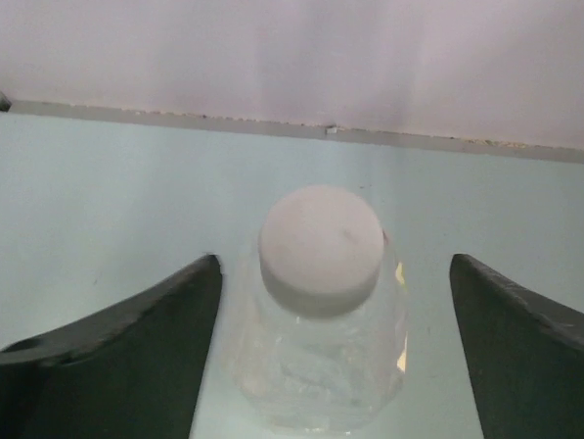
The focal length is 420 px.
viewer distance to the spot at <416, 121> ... 43 cm.
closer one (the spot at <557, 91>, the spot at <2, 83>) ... The spot at <557, 91>.
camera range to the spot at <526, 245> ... 37 cm.
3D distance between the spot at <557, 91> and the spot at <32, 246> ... 50 cm.
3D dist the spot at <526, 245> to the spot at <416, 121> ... 17 cm.
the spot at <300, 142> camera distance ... 45 cm.
